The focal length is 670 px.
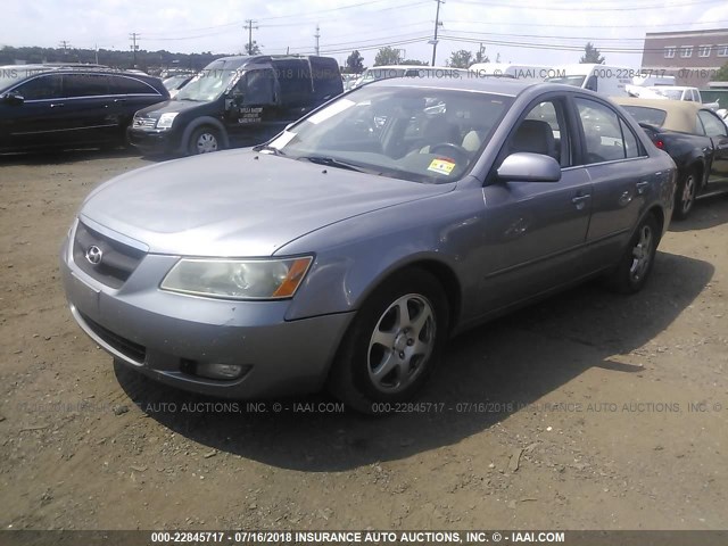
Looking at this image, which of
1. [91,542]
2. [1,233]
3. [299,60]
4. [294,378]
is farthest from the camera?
[299,60]

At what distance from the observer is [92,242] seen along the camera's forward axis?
3096mm

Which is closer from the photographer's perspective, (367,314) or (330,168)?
(367,314)

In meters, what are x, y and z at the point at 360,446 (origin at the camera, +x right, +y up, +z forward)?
(-0.02, -0.78, 3.02)

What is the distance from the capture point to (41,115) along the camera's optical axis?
11.4 metres

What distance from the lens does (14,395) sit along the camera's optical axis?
128 inches

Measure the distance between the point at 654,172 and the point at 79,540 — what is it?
4513 millimetres

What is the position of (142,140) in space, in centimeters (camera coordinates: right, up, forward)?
(-380, 227, 1145)

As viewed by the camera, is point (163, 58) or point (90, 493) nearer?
point (90, 493)

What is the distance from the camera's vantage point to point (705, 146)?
8195mm

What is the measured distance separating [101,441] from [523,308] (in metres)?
2.69

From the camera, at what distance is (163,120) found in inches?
444

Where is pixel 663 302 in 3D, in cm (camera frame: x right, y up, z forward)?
(234, -23, 520)

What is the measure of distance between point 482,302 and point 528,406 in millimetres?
596

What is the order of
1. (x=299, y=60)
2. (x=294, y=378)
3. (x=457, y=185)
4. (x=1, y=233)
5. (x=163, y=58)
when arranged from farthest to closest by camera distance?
(x=163, y=58) → (x=299, y=60) → (x=1, y=233) → (x=457, y=185) → (x=294, y=378)

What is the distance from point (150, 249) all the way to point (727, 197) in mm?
9659

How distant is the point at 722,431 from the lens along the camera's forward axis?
3352 millimetres

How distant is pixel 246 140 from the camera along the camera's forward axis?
12.0 meters

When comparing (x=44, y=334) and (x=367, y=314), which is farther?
(x=44, y=334)

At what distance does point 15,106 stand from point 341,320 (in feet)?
34.1

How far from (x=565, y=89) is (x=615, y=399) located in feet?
6.74

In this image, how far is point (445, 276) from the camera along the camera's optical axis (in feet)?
11.0

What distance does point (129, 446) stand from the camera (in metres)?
2.92
